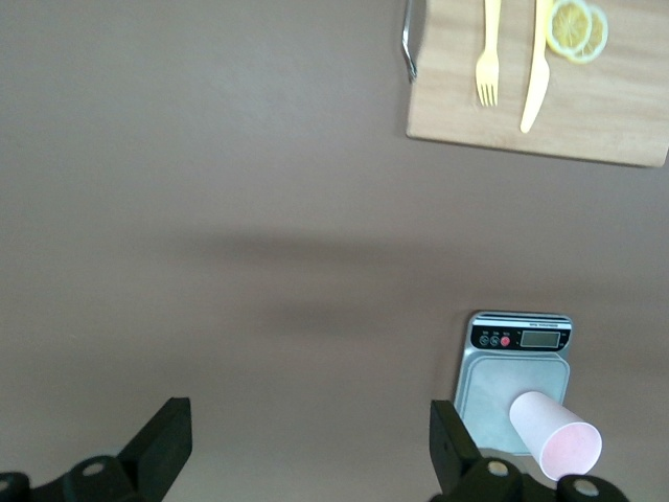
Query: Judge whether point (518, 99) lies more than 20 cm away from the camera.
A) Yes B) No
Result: A
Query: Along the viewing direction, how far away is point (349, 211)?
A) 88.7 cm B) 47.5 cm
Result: B
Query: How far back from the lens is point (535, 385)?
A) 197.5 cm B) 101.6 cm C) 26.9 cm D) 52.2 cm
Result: D
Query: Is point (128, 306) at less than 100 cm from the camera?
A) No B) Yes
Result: B
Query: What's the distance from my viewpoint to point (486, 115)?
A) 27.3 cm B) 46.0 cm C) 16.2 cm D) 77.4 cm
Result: B
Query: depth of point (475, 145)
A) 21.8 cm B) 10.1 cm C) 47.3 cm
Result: C
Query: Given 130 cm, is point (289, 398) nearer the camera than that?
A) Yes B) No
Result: A
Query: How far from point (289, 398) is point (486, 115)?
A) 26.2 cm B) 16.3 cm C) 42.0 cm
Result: C
